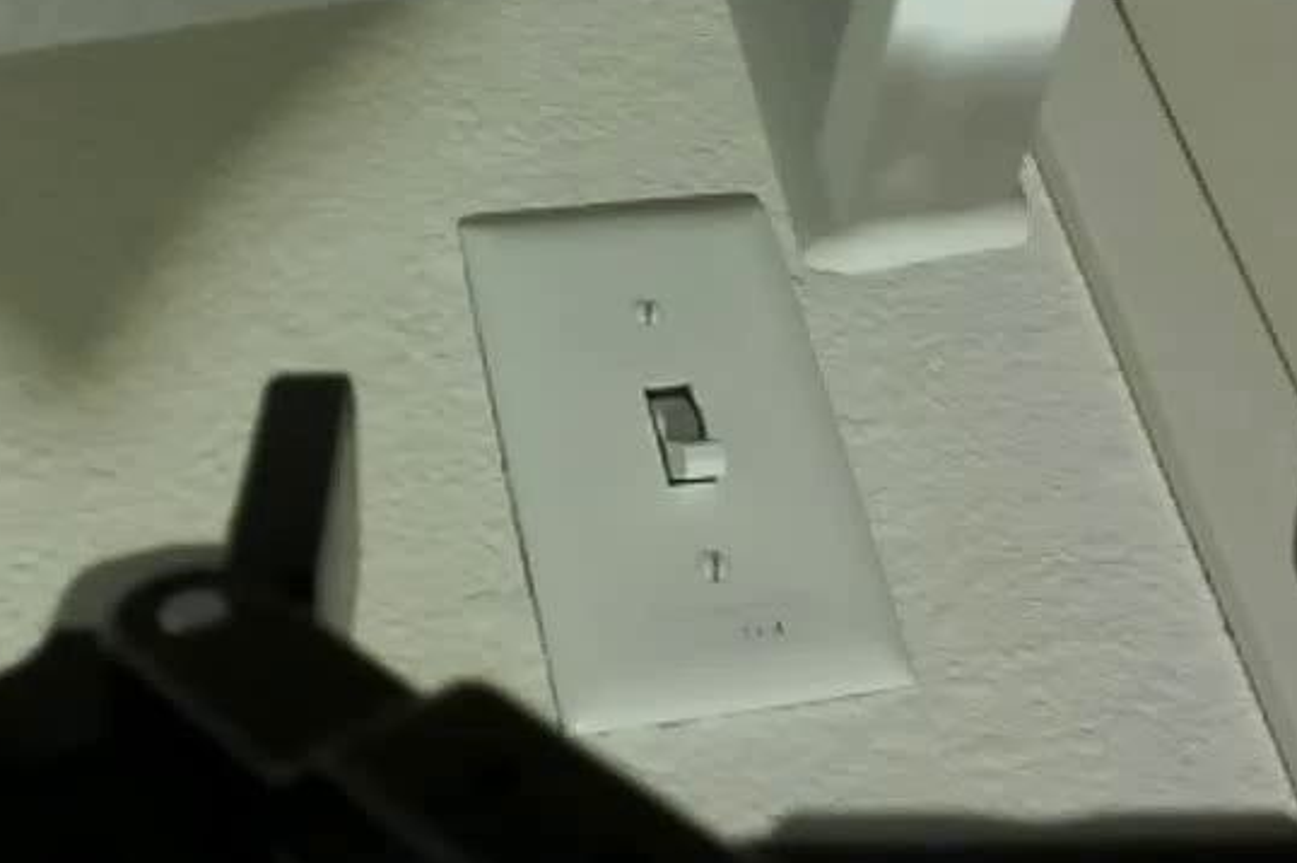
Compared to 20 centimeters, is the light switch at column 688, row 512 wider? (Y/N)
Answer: N.
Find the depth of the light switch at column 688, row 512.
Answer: 373 millimeters.
